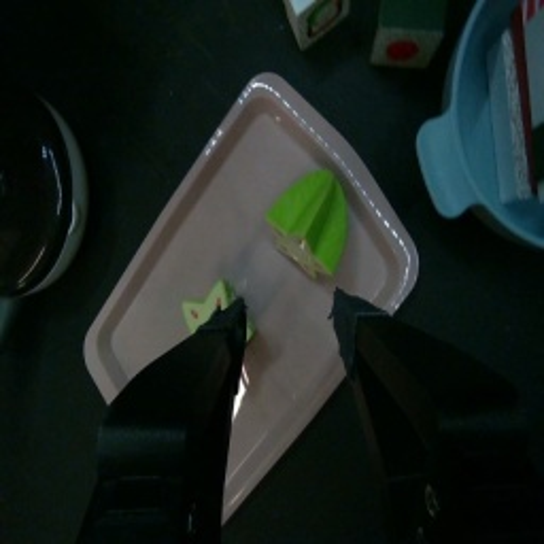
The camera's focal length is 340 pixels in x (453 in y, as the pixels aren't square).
When you look at this photo, can you tell me which of the two, pixel [190, 389] or pixel [236, 109], is positioned farther away from the camera that took it?
Answer:
pixel [236, 109]
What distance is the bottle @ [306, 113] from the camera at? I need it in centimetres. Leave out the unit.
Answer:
no bottle visible
What is the depth value of pixel [145, 94]? I need it in centimetres. Leave out the unit.
Answer:
25.0
Guess how far the larger green wedge @ [313, 222] is from the lens. I need it in centimetres. Leave out the unit.
Answer:
19.0
Tell me how far into the scene the blue bowl @ [443, 166] sits, measured from the camera. I need it in centimetres. Leave out the unit.
Answer:
16.9
